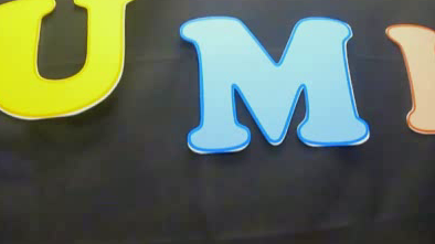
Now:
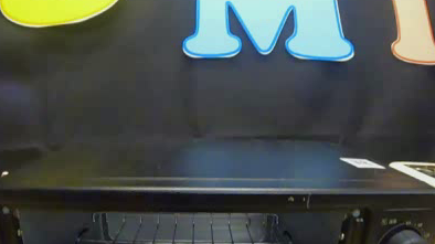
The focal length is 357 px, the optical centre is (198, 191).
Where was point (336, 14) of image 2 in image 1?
[349, 90]
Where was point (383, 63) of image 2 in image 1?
[399, 139]
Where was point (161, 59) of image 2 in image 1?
[165, 155]
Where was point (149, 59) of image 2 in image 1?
[152, 155]
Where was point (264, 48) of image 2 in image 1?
[275, 137]
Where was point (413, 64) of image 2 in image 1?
[429, 135]
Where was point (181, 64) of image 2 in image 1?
[187, 161]
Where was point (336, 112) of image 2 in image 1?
[352, 199]
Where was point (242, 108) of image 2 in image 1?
[254, 205]
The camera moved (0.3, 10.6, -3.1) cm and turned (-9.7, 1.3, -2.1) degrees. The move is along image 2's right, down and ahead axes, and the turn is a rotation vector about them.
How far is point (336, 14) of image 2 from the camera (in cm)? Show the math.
In image 1: (349, 90)
Lens distortion: too large to triangulate
Depth ~ 62.5 cm
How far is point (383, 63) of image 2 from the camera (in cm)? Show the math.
In image 1: (399, 139)
Lens distortion: too large to triangulate
Depth ~ 66.9 cm
